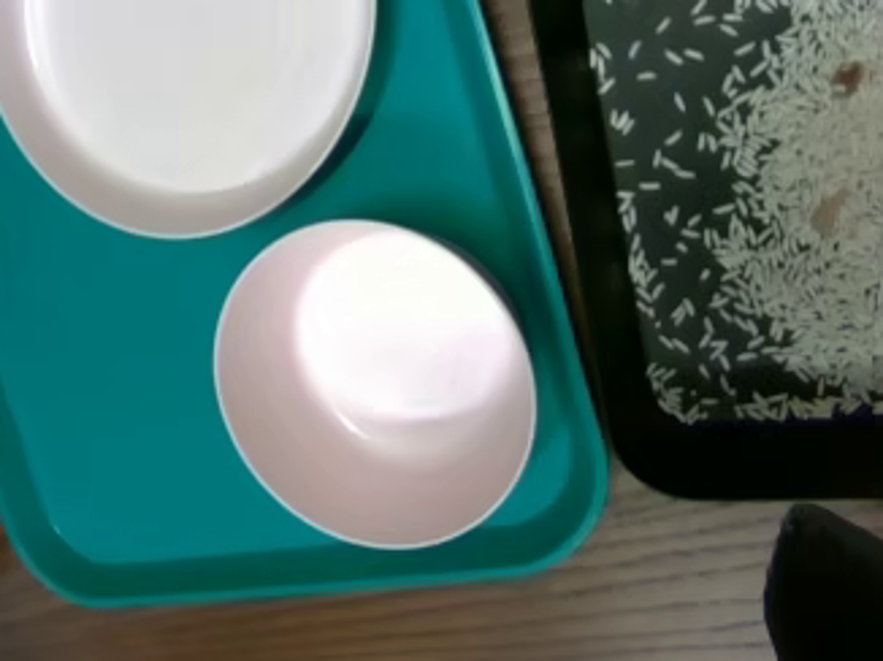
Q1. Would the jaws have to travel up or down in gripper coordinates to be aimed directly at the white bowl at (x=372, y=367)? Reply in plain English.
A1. To aim directly at the white bowl at (x=372, y=367), the end effector must shift, in its own frame, down.

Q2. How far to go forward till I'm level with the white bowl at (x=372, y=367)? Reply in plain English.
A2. The fingertips would draw even with the white bowl at (x=372, y=367) after a forward move of 22.9cm.

